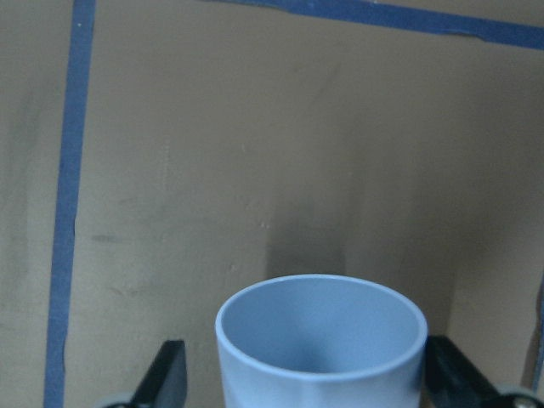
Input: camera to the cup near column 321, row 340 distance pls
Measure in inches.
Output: Depth: 7.1 inches.
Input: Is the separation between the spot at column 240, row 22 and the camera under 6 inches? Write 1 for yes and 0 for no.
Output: 0
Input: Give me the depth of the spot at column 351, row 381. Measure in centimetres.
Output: The depth is 12.5 centimetres.
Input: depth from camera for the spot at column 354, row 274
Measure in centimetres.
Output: That's 19.4 centimetres.
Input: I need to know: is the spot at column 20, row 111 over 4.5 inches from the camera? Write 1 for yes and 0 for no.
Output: 1
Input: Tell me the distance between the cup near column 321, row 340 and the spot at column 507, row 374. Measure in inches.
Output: Estimated: 4.1 inches.
